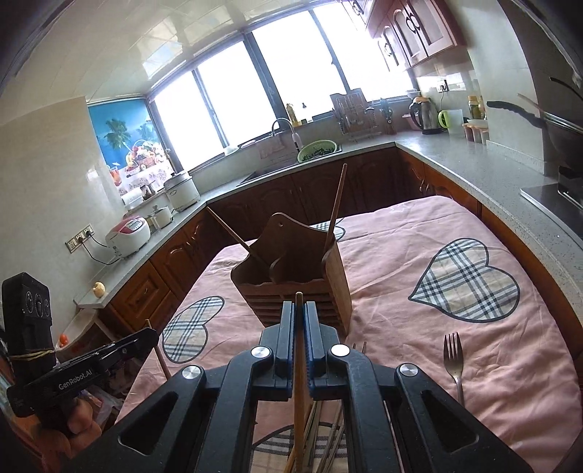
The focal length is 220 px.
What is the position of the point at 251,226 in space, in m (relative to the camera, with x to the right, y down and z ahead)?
(-0.344, -0.178, 1.697)

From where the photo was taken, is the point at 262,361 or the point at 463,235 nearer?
the point at 262,361

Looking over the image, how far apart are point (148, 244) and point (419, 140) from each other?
5.472 feet

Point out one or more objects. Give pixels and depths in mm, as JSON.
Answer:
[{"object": "fork", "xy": [453, 360], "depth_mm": 201}]

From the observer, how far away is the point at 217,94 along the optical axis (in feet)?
5.474

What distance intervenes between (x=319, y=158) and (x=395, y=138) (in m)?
0.522

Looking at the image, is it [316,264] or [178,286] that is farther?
[178,286]

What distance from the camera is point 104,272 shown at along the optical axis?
1091mm

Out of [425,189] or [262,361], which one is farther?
[425,189]

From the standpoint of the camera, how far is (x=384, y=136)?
1.353 m

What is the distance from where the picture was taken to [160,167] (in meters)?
1.908

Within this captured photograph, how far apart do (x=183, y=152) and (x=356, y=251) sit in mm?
2321

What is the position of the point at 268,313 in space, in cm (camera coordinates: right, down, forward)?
(-4.2, 9.8, 33.2)

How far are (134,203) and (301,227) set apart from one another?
181.7 cm

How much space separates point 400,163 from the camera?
121.2 cm

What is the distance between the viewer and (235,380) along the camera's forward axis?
2.42 inches

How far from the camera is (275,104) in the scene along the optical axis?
5.371 ft

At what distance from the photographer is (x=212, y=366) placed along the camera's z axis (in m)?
0.338
